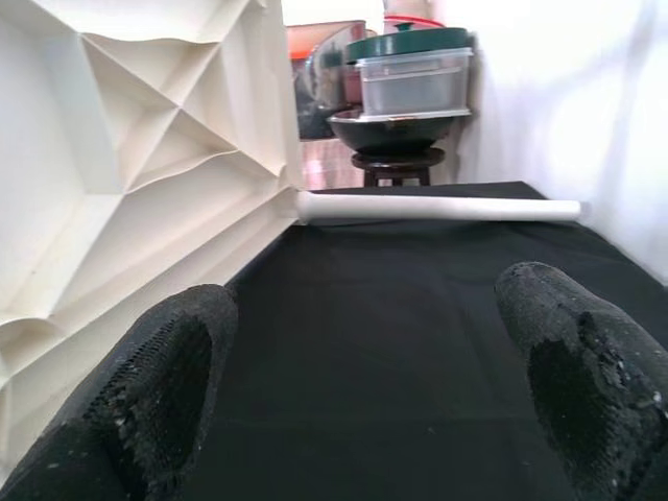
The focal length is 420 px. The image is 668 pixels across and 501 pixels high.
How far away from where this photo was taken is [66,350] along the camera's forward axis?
0.306 meters

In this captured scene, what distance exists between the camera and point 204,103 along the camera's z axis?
0.433m

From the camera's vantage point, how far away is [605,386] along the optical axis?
2.48 inches

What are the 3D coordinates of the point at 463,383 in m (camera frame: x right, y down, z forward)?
(0.107, 0.111, 0.340)

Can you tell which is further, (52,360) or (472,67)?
(472,67)

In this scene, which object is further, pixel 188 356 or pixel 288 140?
pixel 288 140

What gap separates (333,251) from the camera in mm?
600

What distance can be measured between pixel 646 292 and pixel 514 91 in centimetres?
60.4

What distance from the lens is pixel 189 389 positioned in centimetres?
7.4

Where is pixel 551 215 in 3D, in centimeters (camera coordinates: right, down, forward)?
(33.7, -4.6, 64.1)

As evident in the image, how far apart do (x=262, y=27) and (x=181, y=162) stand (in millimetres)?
232

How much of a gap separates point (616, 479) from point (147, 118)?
387 mm

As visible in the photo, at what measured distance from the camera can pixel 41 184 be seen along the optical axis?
0.291m

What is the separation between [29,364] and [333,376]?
21.8cm

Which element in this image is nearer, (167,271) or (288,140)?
(167,271)

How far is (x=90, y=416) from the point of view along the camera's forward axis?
2.29 inches

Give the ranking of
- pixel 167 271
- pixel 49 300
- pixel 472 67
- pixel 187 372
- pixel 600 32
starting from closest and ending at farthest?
pixel 187 372 < pixel 49 300 < pixel 167 271 < pixel 600 32 < pixel 472 67

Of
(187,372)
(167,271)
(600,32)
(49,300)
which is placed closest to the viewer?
(187,372)

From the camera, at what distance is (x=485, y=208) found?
0.638 m

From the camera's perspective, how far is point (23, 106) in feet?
0.902

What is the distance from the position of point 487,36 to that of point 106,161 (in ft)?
3.441

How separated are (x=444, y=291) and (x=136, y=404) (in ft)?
1.459

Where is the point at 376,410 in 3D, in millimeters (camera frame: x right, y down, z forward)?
(35, 126, 321)
